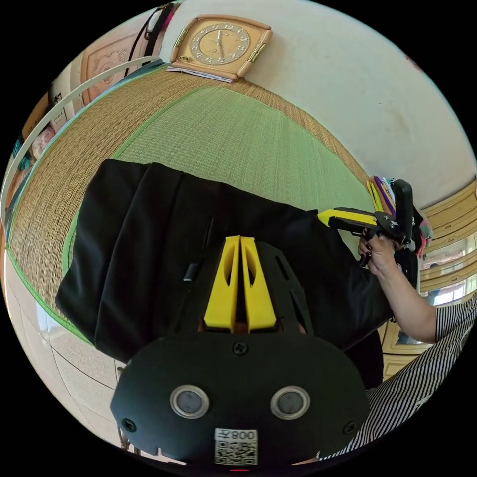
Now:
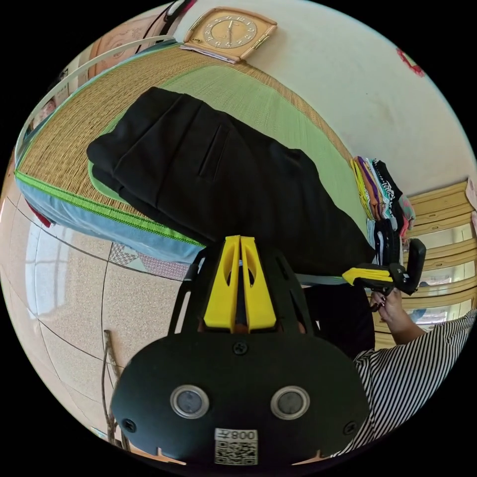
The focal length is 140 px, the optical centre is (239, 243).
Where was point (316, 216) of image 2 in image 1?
[334, 295]
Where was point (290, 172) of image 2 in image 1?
[308, 251]
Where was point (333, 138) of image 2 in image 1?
[348, 160]
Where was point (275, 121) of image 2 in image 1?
[287, 162]
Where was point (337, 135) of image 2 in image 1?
[350, 153]
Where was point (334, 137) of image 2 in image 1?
[348, 157]
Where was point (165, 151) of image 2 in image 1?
[138, 305]
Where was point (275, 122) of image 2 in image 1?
[287, 163]
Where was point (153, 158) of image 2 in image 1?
[127, 320]
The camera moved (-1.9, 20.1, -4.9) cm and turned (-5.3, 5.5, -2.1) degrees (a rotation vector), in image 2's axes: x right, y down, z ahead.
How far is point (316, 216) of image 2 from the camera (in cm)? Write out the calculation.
Same point in image 1: (334, 295)
Lens distortion: too large to triangulate
Depth by eye ≈ 39.2 cm
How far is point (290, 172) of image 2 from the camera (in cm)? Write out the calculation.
Same point in image 1: (308, 251)
Lens distortion: too large to triangulate
Depth by eye ≈ 36.2 cm
